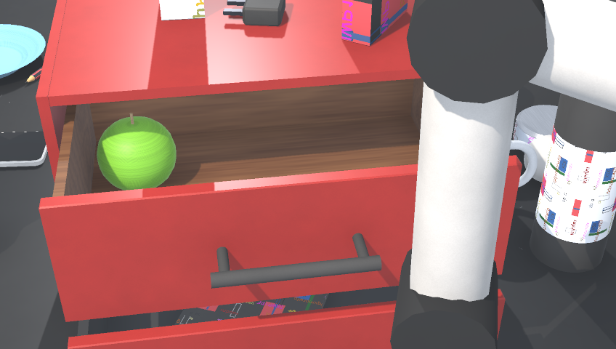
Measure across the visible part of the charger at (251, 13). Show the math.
Actual size ≈ 5.6 cm
Edge pixels: (223, 13), (283, 13)
Size in pixels = 283 − 223 = 60 px
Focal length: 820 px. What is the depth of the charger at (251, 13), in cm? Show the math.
Distance = focal length × actual size / size in pixels = 820 × 5.6 / 60 = 76.5 cm
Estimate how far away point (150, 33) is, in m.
0.736
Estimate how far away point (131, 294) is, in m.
0.604
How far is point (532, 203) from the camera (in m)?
0.942
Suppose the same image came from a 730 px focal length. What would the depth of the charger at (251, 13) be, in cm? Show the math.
Distance = focal length × actual size / size in pixels = 730 × 5.6 / 60 = 68.1 cm
